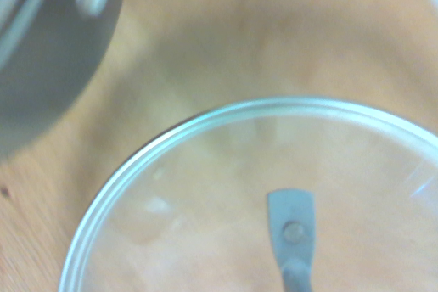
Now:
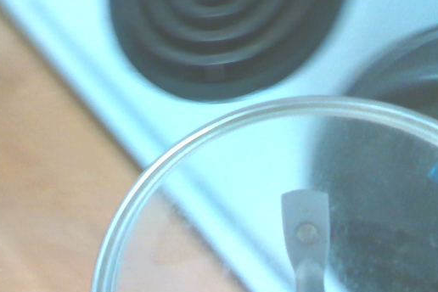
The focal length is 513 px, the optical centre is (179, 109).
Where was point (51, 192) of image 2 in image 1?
[281, 56]
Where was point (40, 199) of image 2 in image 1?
[258, 65]
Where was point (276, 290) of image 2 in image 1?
out of view
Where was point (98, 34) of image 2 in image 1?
out of view
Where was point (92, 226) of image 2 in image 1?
[354, 131]
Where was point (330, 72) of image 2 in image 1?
out of view
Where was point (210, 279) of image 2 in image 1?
out of view
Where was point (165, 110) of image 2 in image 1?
out of view
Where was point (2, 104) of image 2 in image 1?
out of view
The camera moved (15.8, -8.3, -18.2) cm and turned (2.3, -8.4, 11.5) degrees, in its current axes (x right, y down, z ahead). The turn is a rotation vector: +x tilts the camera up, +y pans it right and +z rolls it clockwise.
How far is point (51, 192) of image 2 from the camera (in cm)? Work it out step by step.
Match in image 1: (281, 56)
Lens distortion: small
Without the rotation = (281, 56) rotated by (-2.3, 8.4, -11.5) degrees = (350, 47)
Parallax in x = 350 - 51 = 299 px
Pixels from centre = 350 - 179 = 171 px
Depth = (focal length · move right - pixels from centre · move ahead) / parallax = (513 · 15.8 - 171 · (-18.2)) / 299 = (8105.4 - (-3112.2)) / 299 = 11217.6 / 299 = 37.5 cm
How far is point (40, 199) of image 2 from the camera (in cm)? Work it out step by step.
Match in image 1: (258, 65)
Lens distortion: small
Without the rotation = (258, 65) rotated by (-2.3, 8.4, -11.5) degrees = (328, 62)
Parallax in x = 328 - 40 = 288 px
Pixels from centre = 328 - 179 = 149 px
Depth = (focal length · move right - pixels from centre · move ahead) / parallax = (513 · 15.8 - 149 · (-18.2)) / 288 = (8105.4 - (-2711.8)) / 288 = 10817.2 / 288 = 37.6 cm
